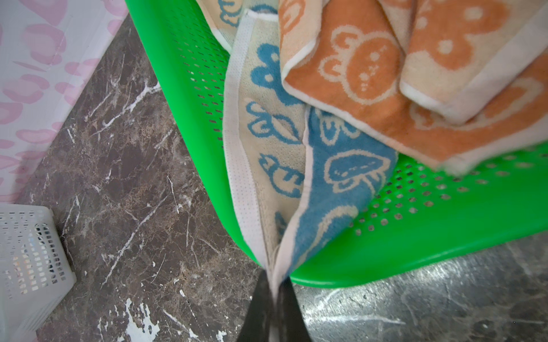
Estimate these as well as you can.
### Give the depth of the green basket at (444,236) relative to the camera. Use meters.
From the viewpoint of this photo, the green basket at (444,236) is 0.088 meters away.

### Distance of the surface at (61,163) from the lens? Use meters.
The camera is separated from the surface at (61,163) by 0.426 meters.

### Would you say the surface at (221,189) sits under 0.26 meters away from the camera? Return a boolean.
True

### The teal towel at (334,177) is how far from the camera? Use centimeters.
The teal towel at (334,177) lies at roughly 13.3 centimeters from the camera.

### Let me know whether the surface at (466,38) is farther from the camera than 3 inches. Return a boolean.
True

